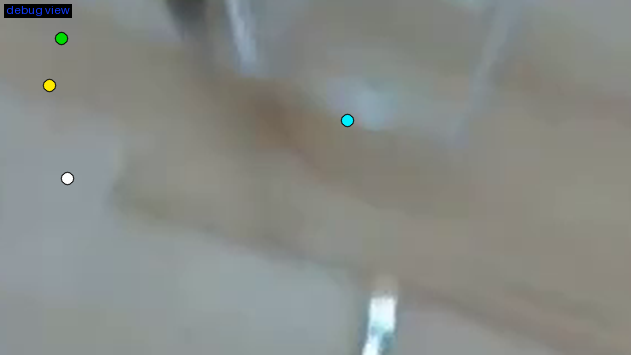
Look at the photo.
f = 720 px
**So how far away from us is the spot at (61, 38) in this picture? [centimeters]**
20.0 cm.

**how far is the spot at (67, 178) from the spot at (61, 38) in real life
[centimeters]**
3.8 cm.

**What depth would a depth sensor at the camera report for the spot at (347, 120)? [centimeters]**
19.1 cm.

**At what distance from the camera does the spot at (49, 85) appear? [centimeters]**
19.5 cm.

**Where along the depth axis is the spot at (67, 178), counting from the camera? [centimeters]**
18.7 cm.

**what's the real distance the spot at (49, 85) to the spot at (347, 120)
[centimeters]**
7.4 cm.

